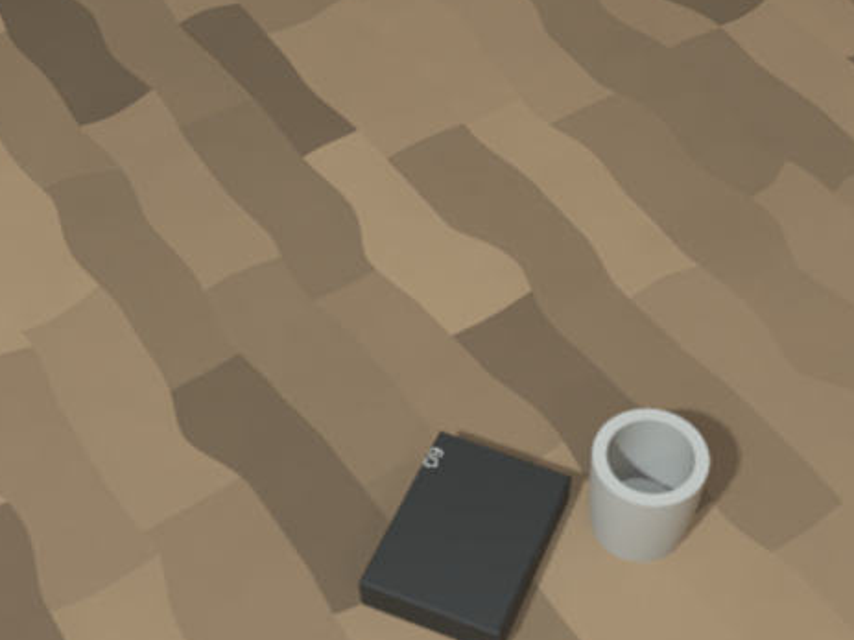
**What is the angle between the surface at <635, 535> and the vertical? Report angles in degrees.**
3

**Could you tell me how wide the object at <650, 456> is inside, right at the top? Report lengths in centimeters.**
2.4

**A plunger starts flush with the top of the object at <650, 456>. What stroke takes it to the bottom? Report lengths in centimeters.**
2.8

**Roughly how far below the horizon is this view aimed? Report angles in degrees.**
50

